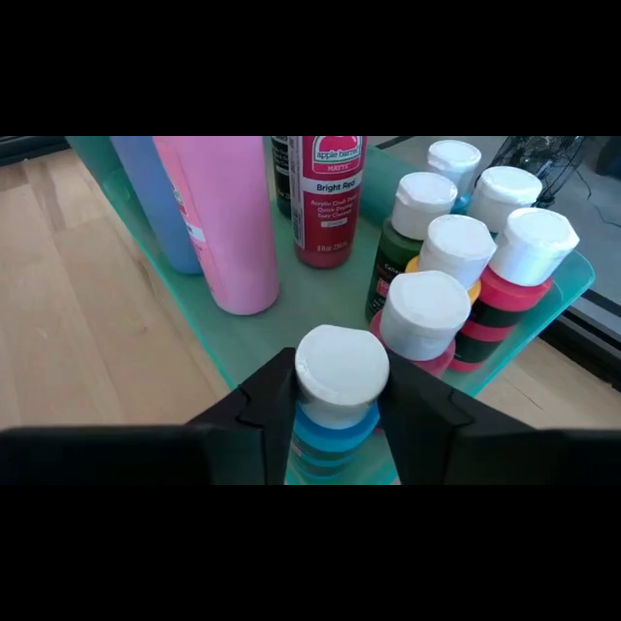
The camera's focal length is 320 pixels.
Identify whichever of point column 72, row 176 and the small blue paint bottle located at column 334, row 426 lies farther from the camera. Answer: That's point column 72, row 176.
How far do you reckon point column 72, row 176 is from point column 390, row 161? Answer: My estimate is 34.0cm.
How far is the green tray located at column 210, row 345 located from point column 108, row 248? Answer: About 14.5cm.
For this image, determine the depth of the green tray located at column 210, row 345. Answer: Close to 20.8cm.
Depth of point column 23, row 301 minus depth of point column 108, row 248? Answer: Around -3.6cm, I think.
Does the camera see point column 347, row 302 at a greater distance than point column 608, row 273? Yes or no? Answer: No.
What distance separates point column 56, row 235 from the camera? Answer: Its depth is about 28.0cm.
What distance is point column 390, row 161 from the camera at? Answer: It's roughly 23.3cm from the lens.
